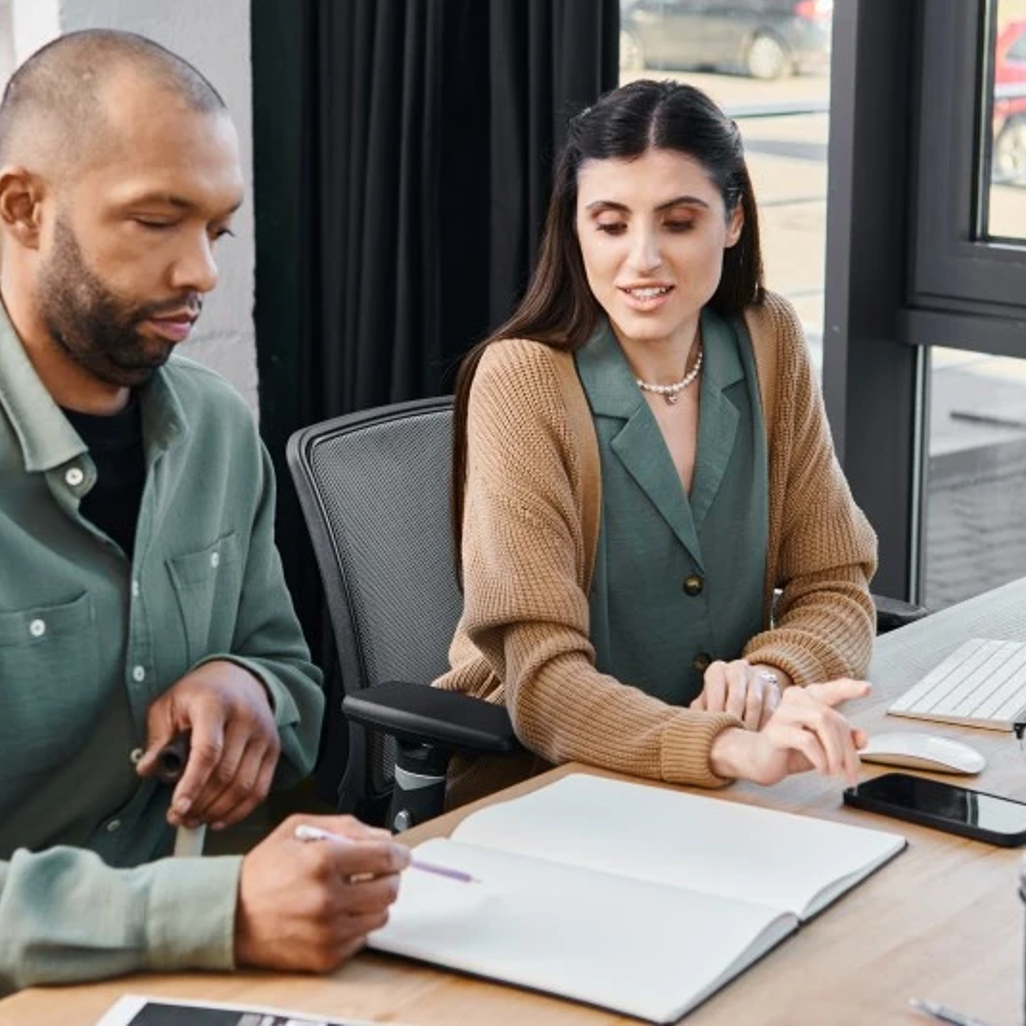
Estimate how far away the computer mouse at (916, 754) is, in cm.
163.2
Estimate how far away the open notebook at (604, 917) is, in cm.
135.1
